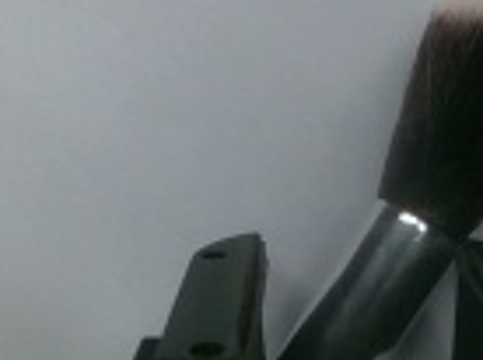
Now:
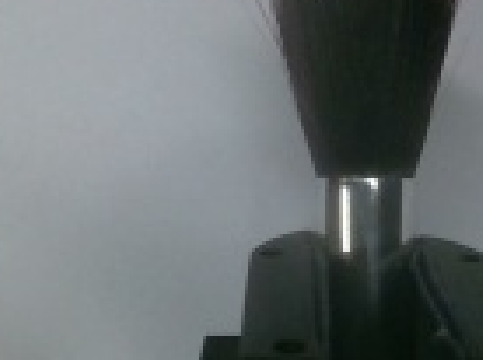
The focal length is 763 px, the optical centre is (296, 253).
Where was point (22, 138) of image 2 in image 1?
[32, 107]
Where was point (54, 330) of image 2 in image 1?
[72, 324]
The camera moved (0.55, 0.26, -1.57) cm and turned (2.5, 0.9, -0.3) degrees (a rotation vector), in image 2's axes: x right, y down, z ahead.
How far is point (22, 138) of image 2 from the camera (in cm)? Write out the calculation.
In image 1: (32, 107)
Lens distortion: small
Corrected for the turn = (32, 107) rotated by (-2.5, -0.9, 0.3) degrees = (21, 139)
Disparity in x = 21 - 22 = -1 px, too small to triangulate
Estimated depth ≈ 13.6 cm
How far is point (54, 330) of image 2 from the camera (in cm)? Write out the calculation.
In image 1: (72, 324)
Lens distortion: small
Corrected for the turn = (72, 324) rotated by (-2.5, -0.9, 0.3) degrees = (57, 357)
Disparity in y = 357 - 330 = 27 px
Pixels from centre = 357 - 253 = 104 px
Depth = (focal length × move down - pixels from centre × move ahead) / disparity = (763 × 0.26 - 104 × (-1.57)) / 27 = (198.38 - (-163.28)) / 27 = 361.66 / 27 = 13.4 cm
